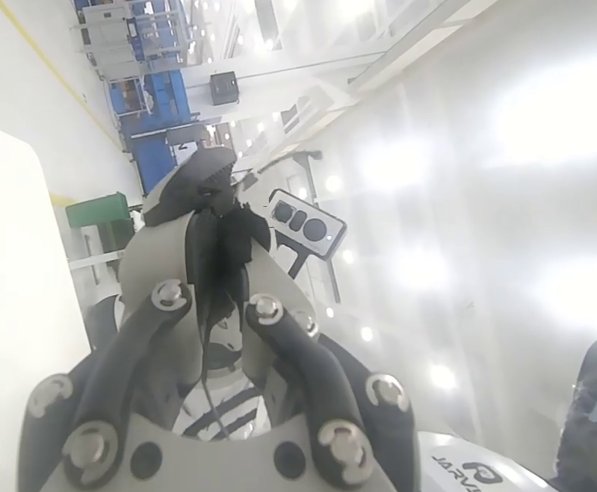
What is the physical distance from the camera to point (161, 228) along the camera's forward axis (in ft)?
0.368

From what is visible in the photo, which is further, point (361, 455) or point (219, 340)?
point (219, 340)

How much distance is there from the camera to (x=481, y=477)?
1.443 ft

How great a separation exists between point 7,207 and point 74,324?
0.318 m

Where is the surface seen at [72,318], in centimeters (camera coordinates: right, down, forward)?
(-52.6, 17.0, 69.2)

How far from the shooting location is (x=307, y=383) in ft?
0.247

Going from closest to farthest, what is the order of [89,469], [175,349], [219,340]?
[89,469] → [175,349] → [219,340]

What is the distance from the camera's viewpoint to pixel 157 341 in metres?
0.079

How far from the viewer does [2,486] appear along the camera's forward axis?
0.376 meters

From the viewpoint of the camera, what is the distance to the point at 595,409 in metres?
0.548

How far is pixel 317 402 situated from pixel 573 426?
2.065ft

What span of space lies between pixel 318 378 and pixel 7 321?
595 millimetres

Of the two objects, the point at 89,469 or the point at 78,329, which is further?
the point at 78,329

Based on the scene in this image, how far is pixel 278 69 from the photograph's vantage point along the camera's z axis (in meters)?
5.055

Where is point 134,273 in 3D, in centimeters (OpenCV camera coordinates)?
(-5.7, 1.0, 10.6)

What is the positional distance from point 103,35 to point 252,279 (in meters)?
5.614

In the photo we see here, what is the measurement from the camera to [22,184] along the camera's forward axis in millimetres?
573
